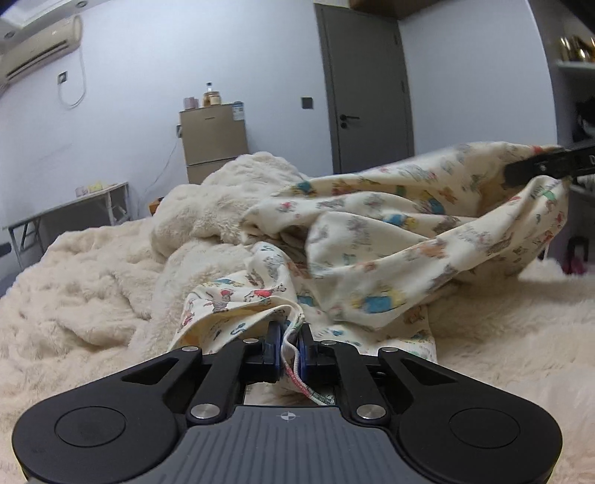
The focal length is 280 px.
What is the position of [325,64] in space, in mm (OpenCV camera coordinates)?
(280, -1480, 1668)

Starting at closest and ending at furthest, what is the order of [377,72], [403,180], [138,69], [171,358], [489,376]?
[171,358] < [489,376] < [403,180] < [138,69] < [377,72]

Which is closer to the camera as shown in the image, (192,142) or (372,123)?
(192,142)

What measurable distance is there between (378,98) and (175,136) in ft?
5.108

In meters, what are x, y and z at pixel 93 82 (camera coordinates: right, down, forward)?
(-1.460, -1.348, 1.348)

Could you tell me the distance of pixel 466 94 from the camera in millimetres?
1322

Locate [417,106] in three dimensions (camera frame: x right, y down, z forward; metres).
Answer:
(1.049, -1.268, 1.810)

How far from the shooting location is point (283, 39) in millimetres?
1559

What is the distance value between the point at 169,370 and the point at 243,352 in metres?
0.027

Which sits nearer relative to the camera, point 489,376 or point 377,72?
point 489,376

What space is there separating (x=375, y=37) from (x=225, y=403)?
2518 millimetres

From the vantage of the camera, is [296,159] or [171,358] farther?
[296,159]

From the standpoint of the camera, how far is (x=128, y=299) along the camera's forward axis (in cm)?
48.5

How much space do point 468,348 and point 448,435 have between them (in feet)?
0.455

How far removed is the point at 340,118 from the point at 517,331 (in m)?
2.056

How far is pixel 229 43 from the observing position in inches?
58.89

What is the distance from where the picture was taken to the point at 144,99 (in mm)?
1526

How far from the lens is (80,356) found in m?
0.355

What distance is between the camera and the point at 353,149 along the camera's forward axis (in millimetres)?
1954

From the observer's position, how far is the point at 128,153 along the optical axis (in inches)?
64.92

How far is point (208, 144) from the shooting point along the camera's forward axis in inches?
58.08

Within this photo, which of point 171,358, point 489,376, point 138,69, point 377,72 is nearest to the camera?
point 171,358

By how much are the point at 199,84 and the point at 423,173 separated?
1969 millimetres
